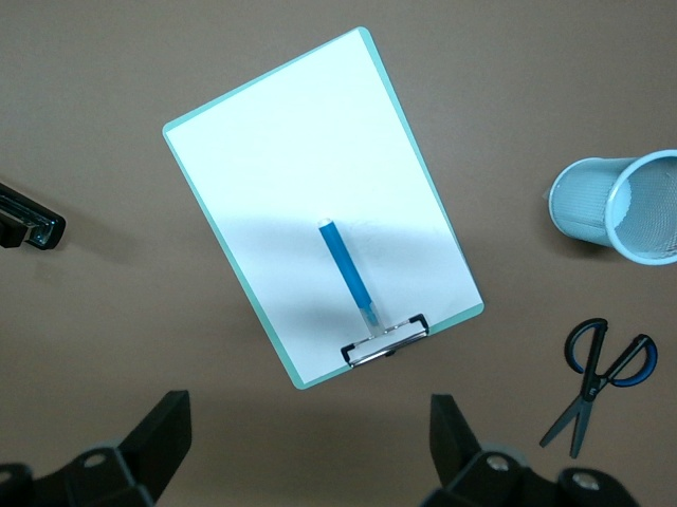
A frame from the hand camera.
**Question:** Can you see whether the spot at <589, 27> or the spot at <78, 312> is farther from the camera?
**Answer:** spot at <78, 312>

**Question:** For this image, determine the depth of the spot at <461, 410>. In millimeters, please. Number only.
**Answer:** 454

**Question:** Please report the distance between the lens and the spot at <145, 167>. In millimeters, please. Number only.
**Answer:** 411

**Question:** i need the depth for the spot at <83, 325>
In millimeters, please. Number only.
**Answer:** 443

**Question:** what's the real distance the spot at <589, 27> to the spot at <461, 410>
In millimeters, please. Number only.
**Answer:** 406

**Question:** The spot at <172, 183> — depth? In millimeters, please. Number only.
**Answer:** 414

**Question:** Give the depth of the spot at <221, 298> relative to the camera. In millimeters, please. Number only.
**Answer:** 435

